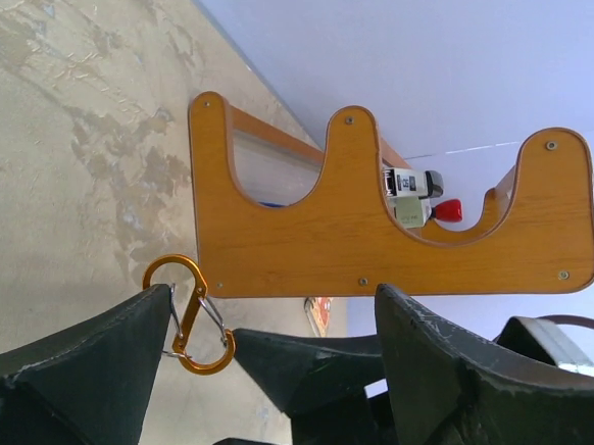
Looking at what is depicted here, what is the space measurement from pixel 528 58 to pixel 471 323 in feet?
1.483

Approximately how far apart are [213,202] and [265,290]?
9.3 centimetres

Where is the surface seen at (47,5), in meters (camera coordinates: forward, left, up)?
(0.253, 0.161, 0.140)

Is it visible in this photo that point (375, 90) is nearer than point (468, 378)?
No

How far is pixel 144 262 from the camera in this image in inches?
12.14

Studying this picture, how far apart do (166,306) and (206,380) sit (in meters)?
0.254

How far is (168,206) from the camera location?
0.342 m

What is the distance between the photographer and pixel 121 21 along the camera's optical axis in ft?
1.020

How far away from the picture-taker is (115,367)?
99mm

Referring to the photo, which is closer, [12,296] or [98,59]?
[12,296]

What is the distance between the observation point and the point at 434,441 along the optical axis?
88mm

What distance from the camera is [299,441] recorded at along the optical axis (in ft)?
0.728

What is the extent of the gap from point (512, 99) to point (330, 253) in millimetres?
485

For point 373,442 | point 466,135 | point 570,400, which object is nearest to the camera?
point 570,400

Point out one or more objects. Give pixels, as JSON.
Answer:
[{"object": "keyring", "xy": [189, 315]}]

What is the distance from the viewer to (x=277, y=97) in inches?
23.02

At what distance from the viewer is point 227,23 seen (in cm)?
46.5

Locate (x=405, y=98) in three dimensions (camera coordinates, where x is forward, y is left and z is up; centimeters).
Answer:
(62.6, -17.1, 19.5)
